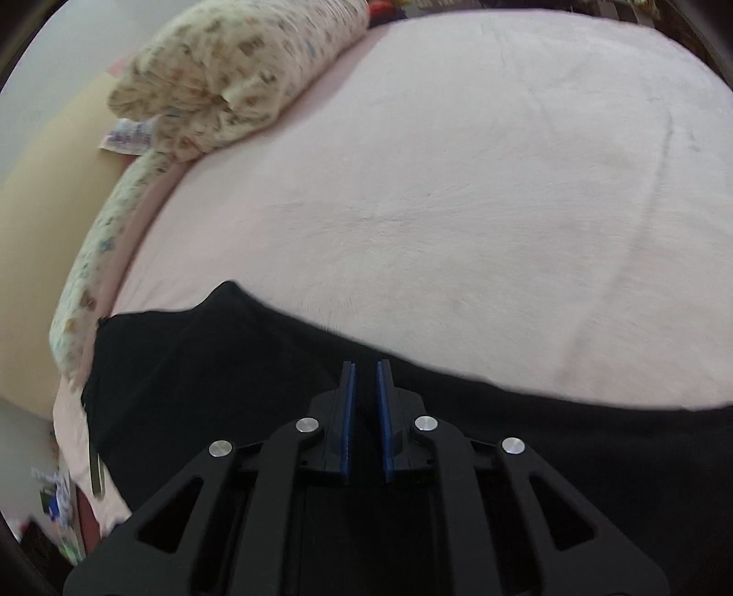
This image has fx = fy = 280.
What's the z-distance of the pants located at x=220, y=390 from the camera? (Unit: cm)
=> about 16.1 cm
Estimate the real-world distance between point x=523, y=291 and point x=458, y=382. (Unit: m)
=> about 0.065 m
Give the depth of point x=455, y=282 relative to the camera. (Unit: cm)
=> about 16.6 cm
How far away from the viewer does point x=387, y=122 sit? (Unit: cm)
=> about 27.7 cm
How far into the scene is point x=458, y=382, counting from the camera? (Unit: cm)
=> about 13.2 cm
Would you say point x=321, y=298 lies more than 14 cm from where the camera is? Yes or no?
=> yes
